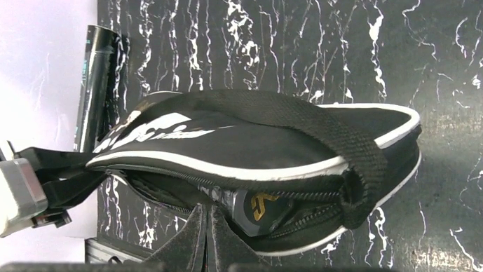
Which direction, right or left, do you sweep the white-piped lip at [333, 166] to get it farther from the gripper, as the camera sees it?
Right
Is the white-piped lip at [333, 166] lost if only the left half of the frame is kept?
Yes
